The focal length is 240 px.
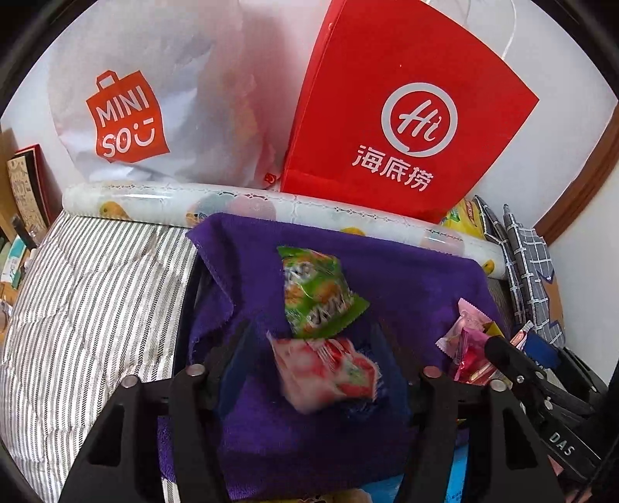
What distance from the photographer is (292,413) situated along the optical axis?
0.14 metres

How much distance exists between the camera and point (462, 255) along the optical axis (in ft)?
0.90

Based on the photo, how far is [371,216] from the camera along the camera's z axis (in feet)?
0.77

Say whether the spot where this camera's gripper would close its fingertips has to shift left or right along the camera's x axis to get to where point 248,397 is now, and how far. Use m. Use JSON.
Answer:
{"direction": "left", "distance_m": 0.046}

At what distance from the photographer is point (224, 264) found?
0.18 m

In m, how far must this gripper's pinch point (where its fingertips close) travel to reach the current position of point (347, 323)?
0.06

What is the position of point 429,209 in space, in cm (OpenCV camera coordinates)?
(15.0, -7.0, 27.7)

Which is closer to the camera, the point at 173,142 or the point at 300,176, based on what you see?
the point at 173,142

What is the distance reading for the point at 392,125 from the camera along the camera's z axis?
19.7cm

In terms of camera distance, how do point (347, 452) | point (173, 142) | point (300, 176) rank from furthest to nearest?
point (300, 176), point (173, 142), point (347, 452)

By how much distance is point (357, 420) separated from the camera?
0.482ft

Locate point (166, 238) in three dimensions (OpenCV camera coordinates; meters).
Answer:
(-0.147, -0.025, 0.204)

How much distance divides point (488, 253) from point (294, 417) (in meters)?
0.35

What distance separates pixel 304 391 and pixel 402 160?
23.6 cm

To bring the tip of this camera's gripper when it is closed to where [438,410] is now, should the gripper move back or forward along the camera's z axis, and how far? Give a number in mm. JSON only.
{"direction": "back", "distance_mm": 80}

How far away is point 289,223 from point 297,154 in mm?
79

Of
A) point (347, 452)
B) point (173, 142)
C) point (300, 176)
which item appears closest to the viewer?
point (347, 452)

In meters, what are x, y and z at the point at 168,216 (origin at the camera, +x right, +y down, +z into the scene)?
(-0.137, -0.043, 0.190)

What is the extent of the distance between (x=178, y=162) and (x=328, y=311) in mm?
187

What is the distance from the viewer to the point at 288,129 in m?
0.29

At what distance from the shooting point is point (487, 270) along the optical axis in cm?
30.0

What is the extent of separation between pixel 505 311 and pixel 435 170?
276mm

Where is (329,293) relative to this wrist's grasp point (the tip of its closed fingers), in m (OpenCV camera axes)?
(0.012, -0.013, 0.043)

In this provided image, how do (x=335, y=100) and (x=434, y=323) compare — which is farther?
(x=434, y=323)

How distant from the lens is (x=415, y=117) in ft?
0.61

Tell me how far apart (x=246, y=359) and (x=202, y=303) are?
0.275 feet
